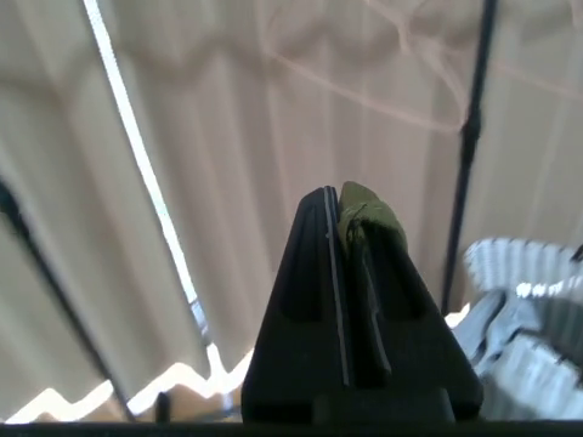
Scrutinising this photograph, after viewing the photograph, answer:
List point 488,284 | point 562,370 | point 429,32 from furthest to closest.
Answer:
point 488,284 > point 429,32 > point 562,370

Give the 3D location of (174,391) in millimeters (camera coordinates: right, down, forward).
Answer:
(-347, 510, 1175)

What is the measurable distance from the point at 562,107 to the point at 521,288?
0.449 m

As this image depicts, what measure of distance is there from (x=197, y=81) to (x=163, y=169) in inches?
7.41

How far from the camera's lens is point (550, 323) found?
3.060ft

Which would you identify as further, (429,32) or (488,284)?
(488,284)

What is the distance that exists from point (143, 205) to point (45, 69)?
29.9 cm

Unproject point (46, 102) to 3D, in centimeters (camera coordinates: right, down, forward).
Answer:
(-44.6, -21.2, 73.0)

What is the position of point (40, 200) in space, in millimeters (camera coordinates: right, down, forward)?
(-494, -35, 790)

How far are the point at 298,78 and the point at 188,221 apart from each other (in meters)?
0.396

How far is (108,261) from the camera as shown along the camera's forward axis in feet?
3.108

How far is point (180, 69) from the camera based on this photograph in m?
0.730

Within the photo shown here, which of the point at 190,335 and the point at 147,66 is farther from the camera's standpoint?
the point at 190,335

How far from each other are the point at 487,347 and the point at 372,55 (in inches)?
23.06

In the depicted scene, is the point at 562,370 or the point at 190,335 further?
the point at 190,335

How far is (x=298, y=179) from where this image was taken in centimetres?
89.4

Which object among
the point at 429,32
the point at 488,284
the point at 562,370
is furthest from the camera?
the point at 488,284

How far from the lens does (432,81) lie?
813 mm

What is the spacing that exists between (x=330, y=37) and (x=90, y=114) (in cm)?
46.7

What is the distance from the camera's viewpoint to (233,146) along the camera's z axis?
2.640 feet

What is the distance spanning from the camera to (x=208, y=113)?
77.5 cm

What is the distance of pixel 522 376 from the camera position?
696 millimetres

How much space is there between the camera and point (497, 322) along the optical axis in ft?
2.144
